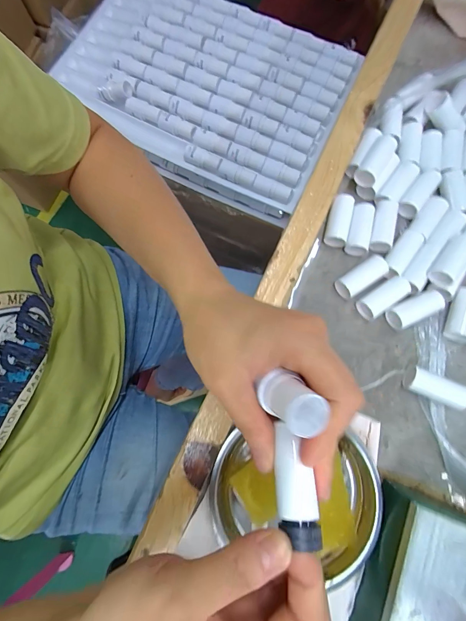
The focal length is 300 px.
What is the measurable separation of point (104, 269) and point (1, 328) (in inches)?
7.58

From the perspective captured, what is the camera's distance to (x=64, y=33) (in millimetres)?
533

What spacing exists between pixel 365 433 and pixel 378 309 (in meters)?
0.11

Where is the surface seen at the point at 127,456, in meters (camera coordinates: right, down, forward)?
(-0.125, 0.171, 0.354)

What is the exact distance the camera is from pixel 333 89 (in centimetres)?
47.5

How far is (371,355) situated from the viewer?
0.930ft

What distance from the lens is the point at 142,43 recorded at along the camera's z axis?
1.557ft

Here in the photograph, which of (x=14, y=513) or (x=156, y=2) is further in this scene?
(x=156, y=2)

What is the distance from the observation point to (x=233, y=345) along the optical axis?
0.16m

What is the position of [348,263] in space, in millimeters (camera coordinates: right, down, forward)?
(113, -46, 297)

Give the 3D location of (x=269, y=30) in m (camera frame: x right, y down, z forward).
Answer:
(0.059, -0.458, 0.487)

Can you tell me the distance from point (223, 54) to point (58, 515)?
66.8cm

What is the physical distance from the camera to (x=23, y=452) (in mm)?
270

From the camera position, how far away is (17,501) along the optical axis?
0.30 m

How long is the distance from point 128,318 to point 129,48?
0.44 meters

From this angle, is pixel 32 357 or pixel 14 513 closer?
pixel 32 357

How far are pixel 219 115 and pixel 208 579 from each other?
0.53 metres

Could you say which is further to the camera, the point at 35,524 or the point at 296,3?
the point at 296,3

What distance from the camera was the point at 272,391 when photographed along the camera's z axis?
166 mm

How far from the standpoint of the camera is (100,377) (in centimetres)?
32.1

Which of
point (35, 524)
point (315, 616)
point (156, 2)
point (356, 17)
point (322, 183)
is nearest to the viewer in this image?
point (315, 616)

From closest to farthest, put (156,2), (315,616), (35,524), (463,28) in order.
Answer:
(315,616)
(35,524)
(463,28)
(156,2)

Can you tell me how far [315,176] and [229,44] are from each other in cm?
36.1
